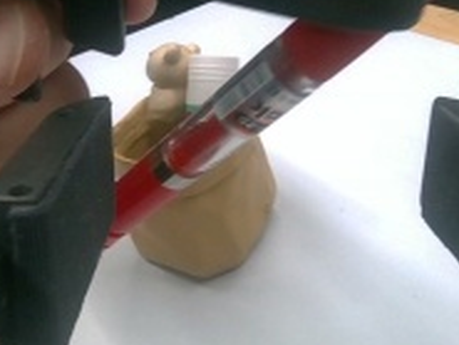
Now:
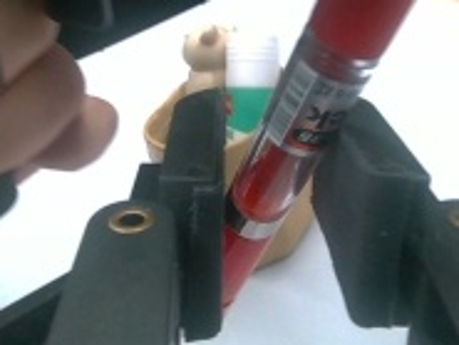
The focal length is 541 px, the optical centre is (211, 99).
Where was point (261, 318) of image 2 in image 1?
[209, 324]
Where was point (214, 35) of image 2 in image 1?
[177, 55]
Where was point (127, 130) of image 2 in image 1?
hidden
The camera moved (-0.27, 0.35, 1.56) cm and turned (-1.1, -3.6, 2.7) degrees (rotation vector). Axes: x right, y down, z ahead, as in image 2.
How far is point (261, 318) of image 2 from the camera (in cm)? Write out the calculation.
Same point in image 1: (209, 324)
Lens distortion: small
Without the rotation = (209, 324) rotated by (1.1, 3.6, -2.7) degrees = (253, 311)
Parallax in x = 253 - 261 = -8 px, too small to triangulate
Depth by eye ≈ 23.8 cm
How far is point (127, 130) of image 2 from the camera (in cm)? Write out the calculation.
Same point in image 1: hidden, so can't triangulate
Depth by eye ≈ 39.8 cm
